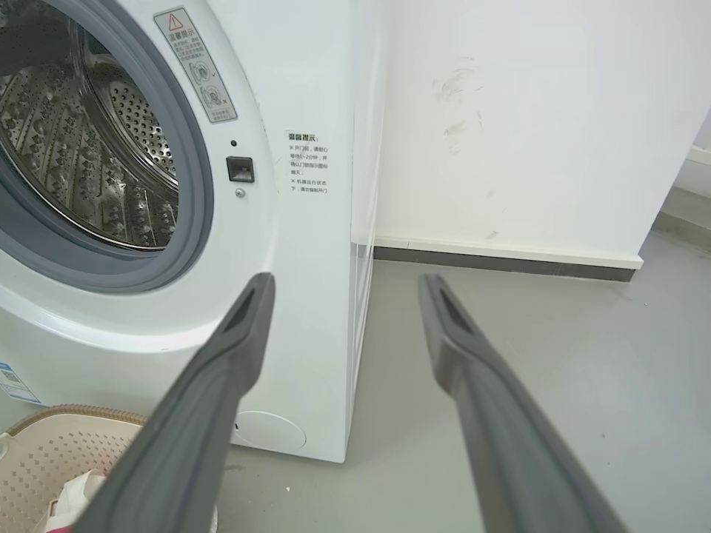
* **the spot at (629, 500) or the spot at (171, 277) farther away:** The spot at (629, 500).
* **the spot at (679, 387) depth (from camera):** 69.8 centimeters.
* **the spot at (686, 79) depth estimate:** 68.6 centimeters.
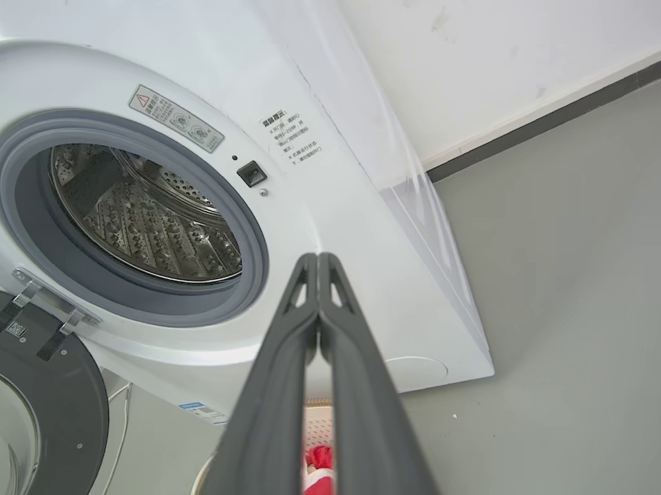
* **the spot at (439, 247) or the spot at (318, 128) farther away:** The spot at (439, 247).
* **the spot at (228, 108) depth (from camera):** 26.5 centimeters.
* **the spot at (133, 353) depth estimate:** 55.9 centimeters.
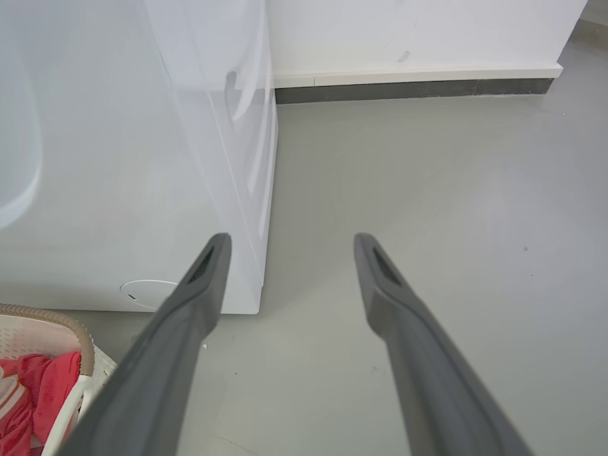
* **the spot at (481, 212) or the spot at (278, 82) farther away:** The spot at (278, 82).
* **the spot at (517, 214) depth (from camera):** 57.0 centimeters.
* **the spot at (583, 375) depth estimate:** 40.7 centimeters.
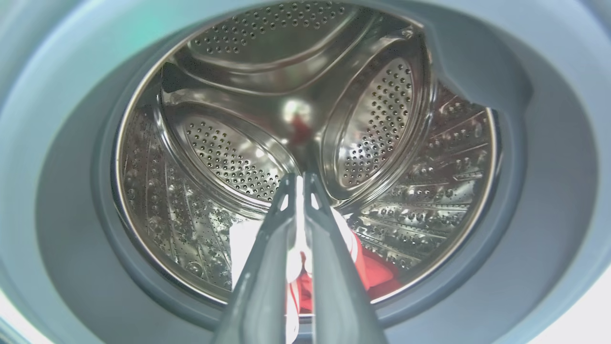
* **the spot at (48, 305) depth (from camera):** 13.1 centimeters.
